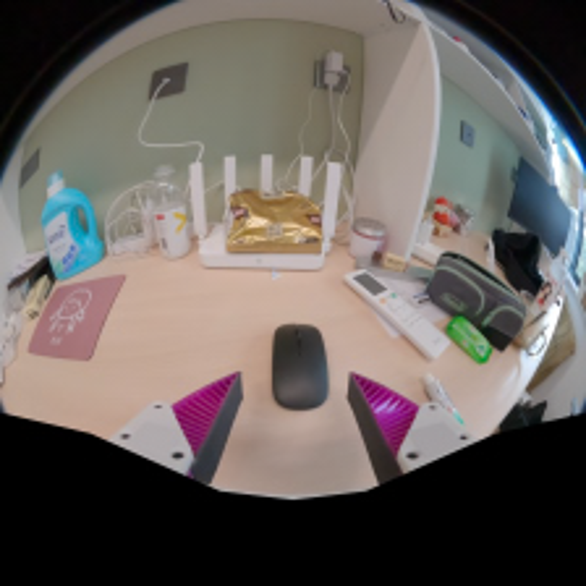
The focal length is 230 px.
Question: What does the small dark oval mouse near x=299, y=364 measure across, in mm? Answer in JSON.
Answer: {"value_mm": 53}

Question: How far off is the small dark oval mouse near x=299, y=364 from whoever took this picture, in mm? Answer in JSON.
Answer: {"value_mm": 224}

